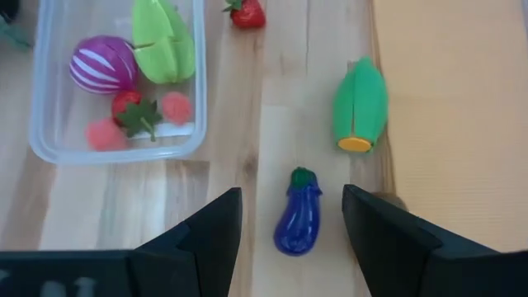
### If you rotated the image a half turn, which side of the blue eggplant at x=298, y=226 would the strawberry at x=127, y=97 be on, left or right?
right

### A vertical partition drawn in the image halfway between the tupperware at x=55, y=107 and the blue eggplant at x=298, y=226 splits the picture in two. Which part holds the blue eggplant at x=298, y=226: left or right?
right

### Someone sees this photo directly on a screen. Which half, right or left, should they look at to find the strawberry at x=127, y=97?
left

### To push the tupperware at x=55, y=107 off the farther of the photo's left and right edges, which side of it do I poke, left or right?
left

